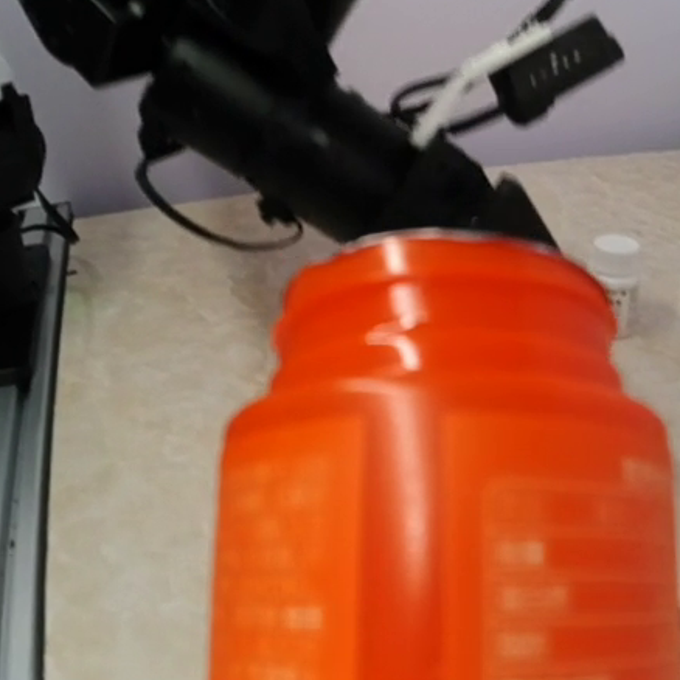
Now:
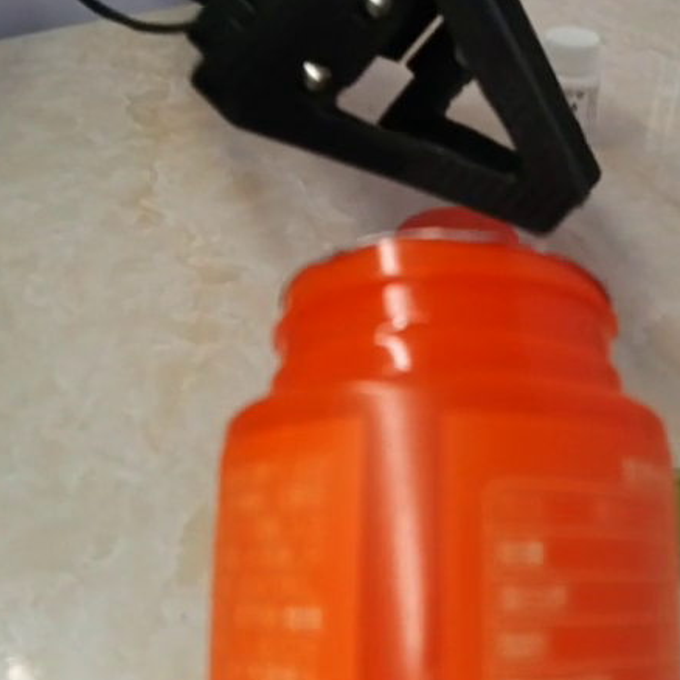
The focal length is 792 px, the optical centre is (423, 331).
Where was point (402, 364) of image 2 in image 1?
moved
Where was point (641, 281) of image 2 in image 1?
[677, 453]
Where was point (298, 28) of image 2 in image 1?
moved
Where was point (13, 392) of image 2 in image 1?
[164, 535]
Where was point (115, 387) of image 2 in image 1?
hidden
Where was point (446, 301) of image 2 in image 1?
moved
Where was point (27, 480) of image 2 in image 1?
[185, 607]
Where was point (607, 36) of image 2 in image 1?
[642, 229]
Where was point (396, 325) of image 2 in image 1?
moved
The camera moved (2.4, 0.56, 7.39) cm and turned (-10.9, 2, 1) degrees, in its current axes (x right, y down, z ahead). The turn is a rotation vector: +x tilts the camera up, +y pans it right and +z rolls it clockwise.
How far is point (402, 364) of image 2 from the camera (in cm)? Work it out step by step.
Same point in image 1: it moved, so can't triangulate
Depth ≈ 7.3 cm
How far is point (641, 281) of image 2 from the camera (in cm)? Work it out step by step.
Same point in image 1: (677, 453)
Lens distortion: too large to triangulate
Depth ≈ 32.6 cm
